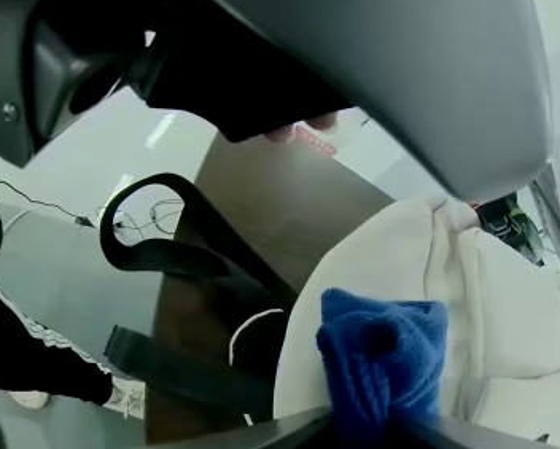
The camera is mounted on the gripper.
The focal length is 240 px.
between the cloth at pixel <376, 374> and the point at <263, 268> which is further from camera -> the point at <263, 268>
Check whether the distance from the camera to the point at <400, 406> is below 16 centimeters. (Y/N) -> Y
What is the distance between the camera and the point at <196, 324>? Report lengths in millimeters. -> approximately 153 millimeters
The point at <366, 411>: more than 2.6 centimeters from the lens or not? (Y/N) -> Y
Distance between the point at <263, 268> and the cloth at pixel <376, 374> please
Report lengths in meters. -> approximately 0.129 meters
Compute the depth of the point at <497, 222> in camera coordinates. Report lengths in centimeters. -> approximately 96.2 centimeters
